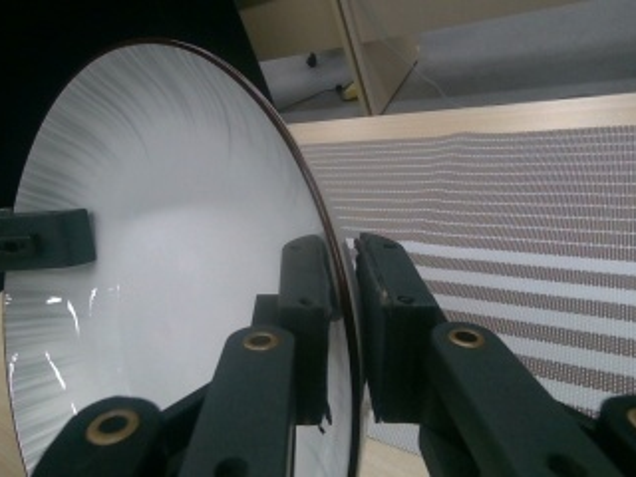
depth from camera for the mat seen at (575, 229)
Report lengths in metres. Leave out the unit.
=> 0.301
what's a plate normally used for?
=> It's normally used for serving or holding food.
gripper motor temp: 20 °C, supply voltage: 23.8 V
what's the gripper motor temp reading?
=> The gripper motor temp is 20 °C.
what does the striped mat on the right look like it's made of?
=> It looks like a woven synthetic material.
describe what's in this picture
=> A dark gripper is holding a white plate with a brown rim by its edge, next to a striped woven mat on a light wooden surface.
